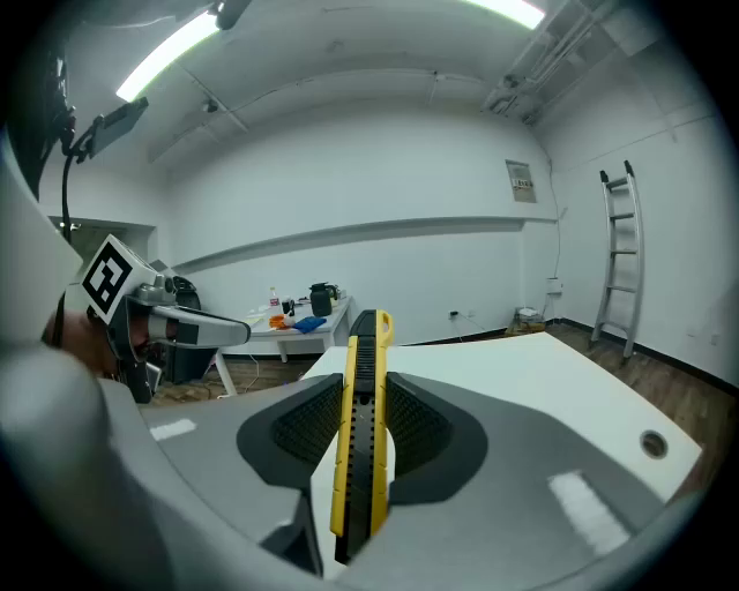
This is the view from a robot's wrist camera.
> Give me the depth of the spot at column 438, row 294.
73.9 inches, roughly.
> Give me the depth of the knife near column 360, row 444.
3.4 inches, roughly.
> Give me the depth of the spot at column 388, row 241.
71.1 inches, roughly.
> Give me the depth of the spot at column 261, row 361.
77.9 inches, roughly.
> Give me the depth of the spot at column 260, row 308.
63.1 inches, roughly.
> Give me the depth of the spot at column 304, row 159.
62.3 inches, roughly.
